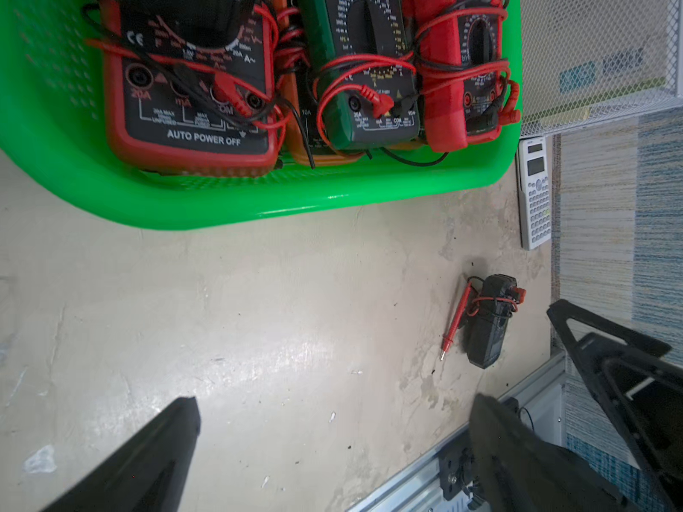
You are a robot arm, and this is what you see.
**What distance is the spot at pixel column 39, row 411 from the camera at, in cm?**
18.0 cm

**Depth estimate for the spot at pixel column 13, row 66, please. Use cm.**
10.3 cm

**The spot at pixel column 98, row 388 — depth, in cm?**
19.5 cm

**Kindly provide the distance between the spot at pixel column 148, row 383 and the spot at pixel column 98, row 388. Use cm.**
2.9 cm

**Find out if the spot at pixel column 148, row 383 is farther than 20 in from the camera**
no

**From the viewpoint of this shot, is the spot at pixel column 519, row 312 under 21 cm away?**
no

